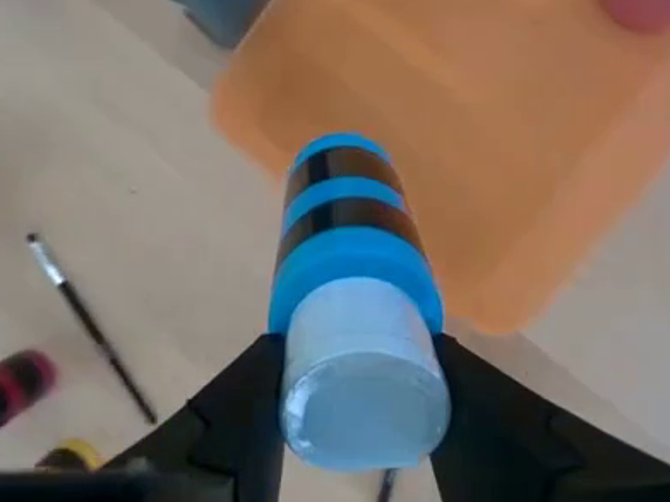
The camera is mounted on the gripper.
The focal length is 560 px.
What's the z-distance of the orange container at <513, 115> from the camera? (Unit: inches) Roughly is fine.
Around 13in.
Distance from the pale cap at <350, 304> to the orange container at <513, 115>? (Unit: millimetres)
266mm
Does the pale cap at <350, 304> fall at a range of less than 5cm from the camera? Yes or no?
No
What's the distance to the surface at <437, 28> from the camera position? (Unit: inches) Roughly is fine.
The surface at <437, 28> sits about 12in away.
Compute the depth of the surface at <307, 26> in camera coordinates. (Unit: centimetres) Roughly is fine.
Approximately 32cm.
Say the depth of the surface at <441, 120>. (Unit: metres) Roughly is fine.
Maybe 0.32m.
